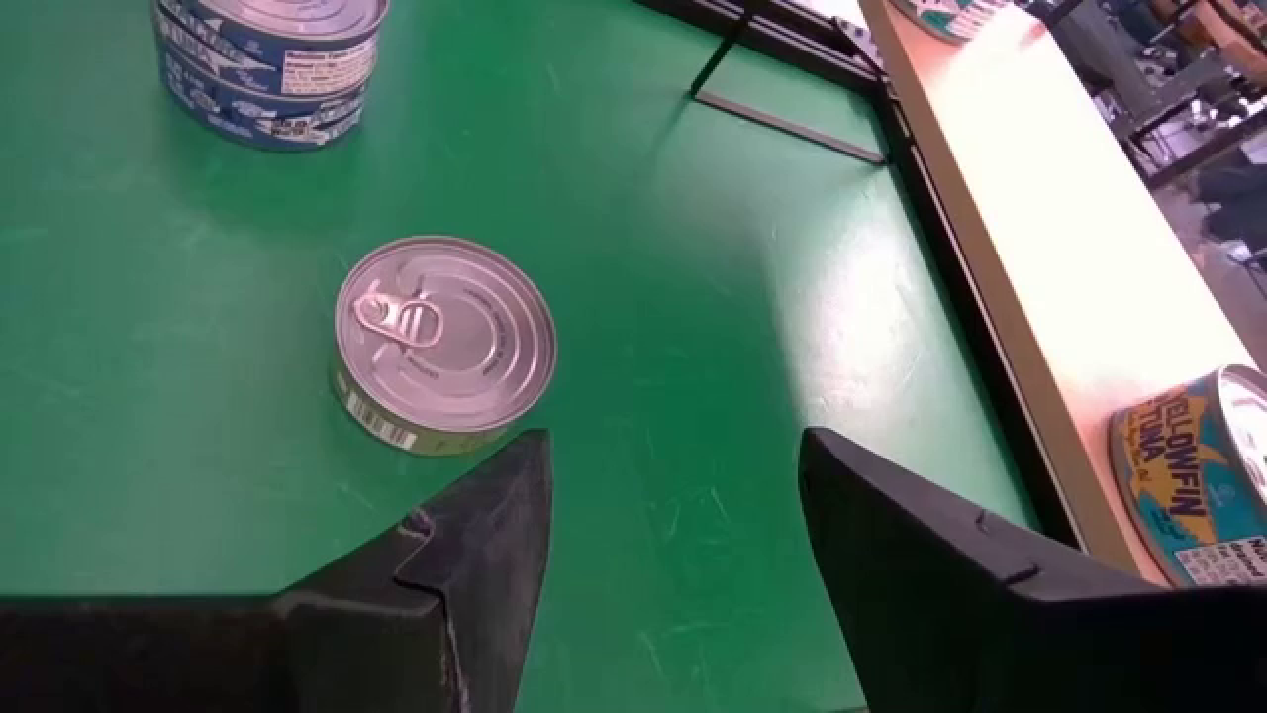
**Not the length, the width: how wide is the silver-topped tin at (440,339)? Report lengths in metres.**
0.085

